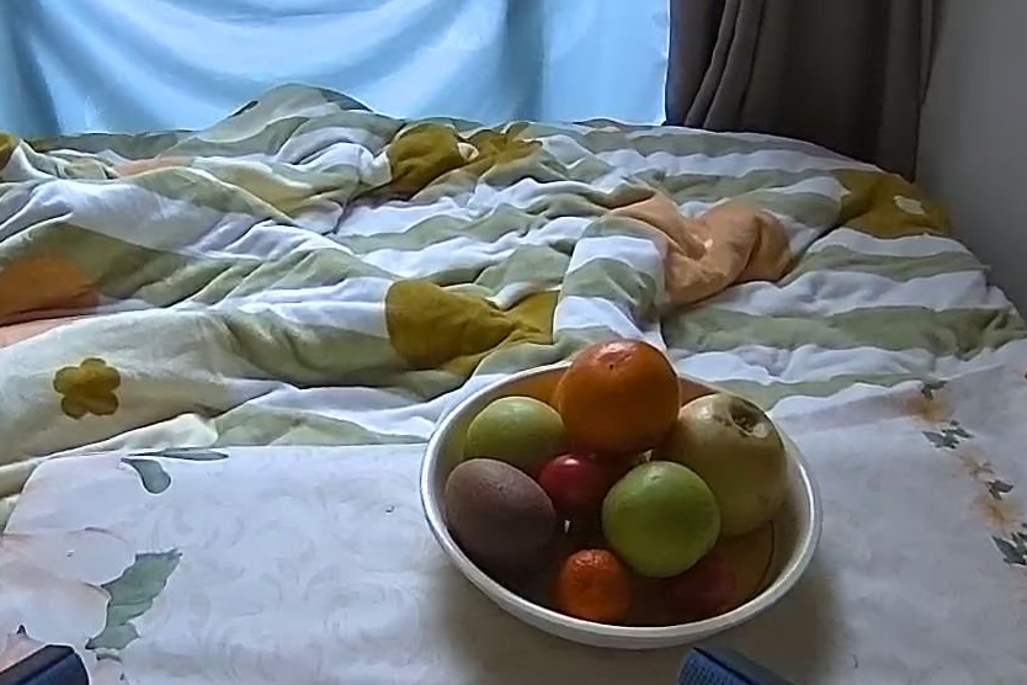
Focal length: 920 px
**Question:** Any idea how wide the green apple seen at (664, 520) is (centimeters)?
**Answer:** 4.9

